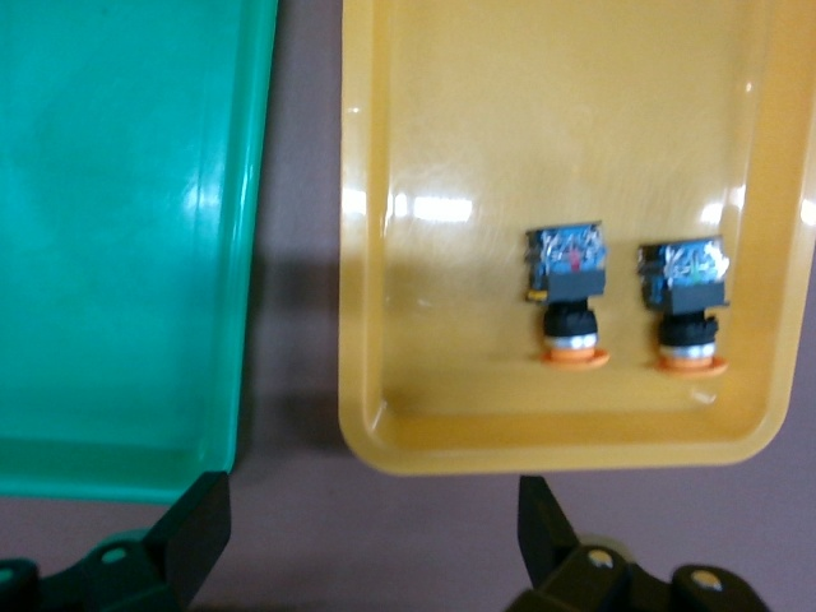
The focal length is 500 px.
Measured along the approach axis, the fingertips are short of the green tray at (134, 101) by 10.5 cm.
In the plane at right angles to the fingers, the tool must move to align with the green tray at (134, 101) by 12.9 cm left and 15.4 cm up.
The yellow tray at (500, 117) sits 20.7 cm from the gripper's fingertips.
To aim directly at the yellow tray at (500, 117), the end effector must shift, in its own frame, up.
